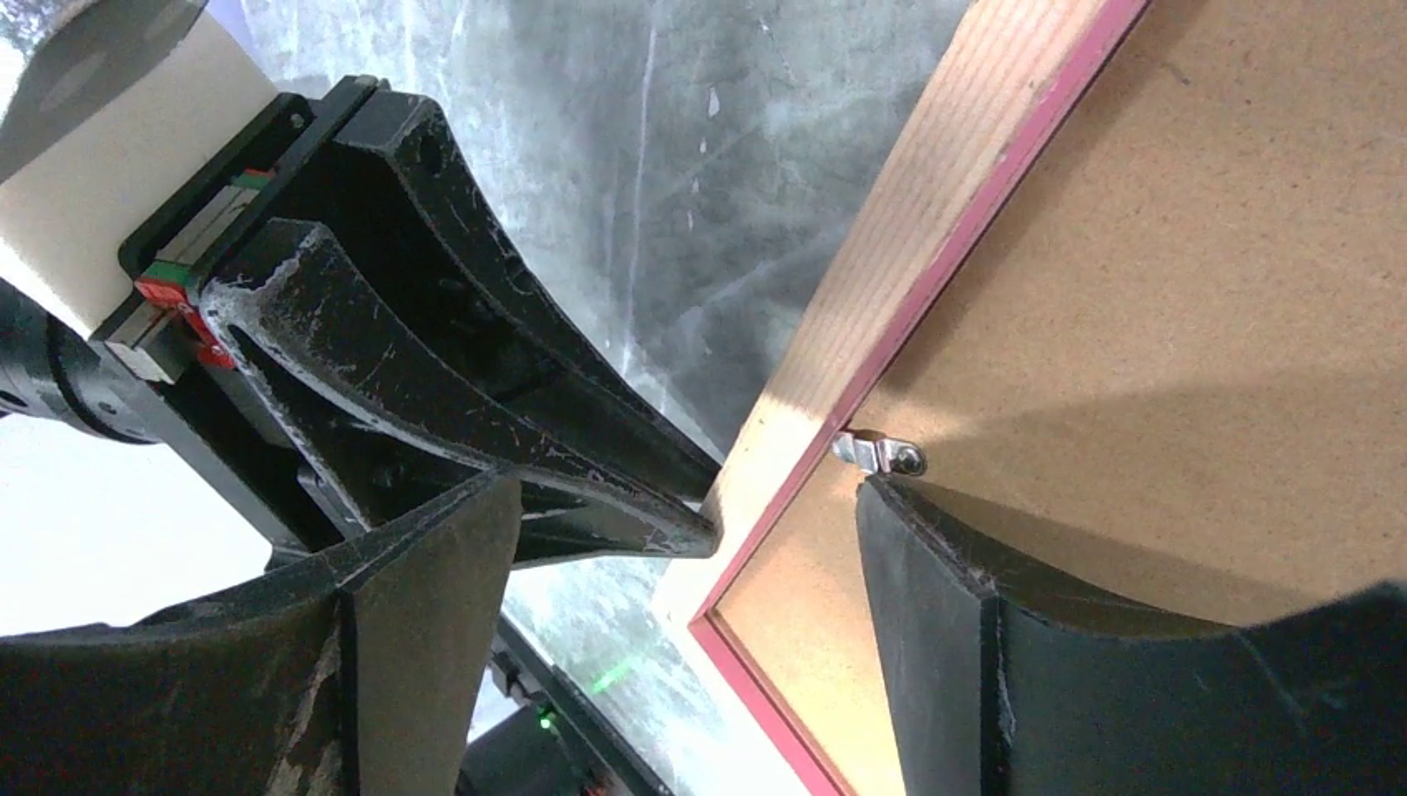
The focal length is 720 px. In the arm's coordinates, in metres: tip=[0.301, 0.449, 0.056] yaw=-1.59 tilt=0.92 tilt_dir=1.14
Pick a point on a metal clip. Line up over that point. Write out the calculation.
Metal clip: at (878, 453)
Where the gripper would land: (768, 444)
Error right in the image ≈ 0.023 m
Error up in the image ≈ 0.006 m
Image right, in the arm's axes = (cos(yaw), sin(yaw)) = (cos(-1.59), sin(-1.59)) = (-0.019, -1.000)
Image up, in the arm's axes = (-sin(yaw), cos(yaw)) = (1.000, -0.019)
Move = error right · image right + error up · image up = 0.023 · (-0.019, -1.000) + 0.006 · (1.000, -0.019) = (0.006, -0.023) m
New position = tip + move = (0.301, 0.449) + (0.006, -0.023) = (0.307, 0.426) m
Length of the move = √(0.006² + (-0.023)²) = 0.024 m
Lined up to begin with (within 0.02 m)? 0.024 ≥ 0.02, so no
